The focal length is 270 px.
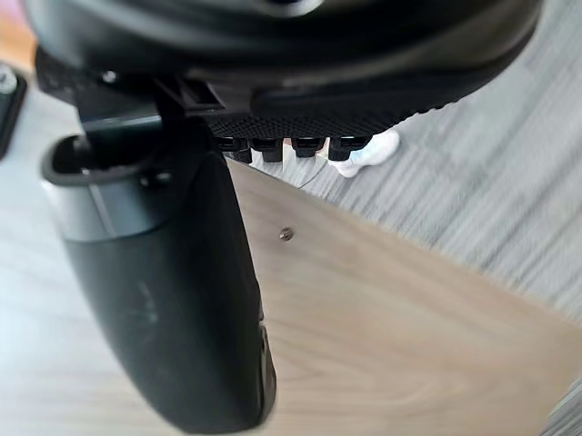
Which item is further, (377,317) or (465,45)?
(377,317)

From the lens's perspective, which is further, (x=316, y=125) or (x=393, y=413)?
(x=393, y=413)

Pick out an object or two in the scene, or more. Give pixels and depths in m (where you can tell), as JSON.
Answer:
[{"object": "white shoe", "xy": [369, 150]}, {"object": "screw", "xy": [285, 232], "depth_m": 0.188}]

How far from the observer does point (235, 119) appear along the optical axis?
66 mm

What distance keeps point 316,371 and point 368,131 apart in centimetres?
21.2

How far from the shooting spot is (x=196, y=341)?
66 mm

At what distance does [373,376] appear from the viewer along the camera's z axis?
9.83 inches

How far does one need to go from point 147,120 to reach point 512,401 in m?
0.470

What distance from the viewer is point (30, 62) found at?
0.371ft

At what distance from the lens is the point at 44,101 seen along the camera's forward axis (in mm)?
117

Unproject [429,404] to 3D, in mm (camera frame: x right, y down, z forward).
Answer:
(139, 193, 286)

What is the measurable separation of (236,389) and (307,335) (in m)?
0.145

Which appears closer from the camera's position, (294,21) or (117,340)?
(294,21)

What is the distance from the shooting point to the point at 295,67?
47mm

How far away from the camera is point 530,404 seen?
1.146ft

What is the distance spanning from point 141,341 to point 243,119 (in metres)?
0.056

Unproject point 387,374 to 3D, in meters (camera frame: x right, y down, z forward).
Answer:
(0.085, 0.144, 0.256)

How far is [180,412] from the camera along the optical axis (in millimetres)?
75
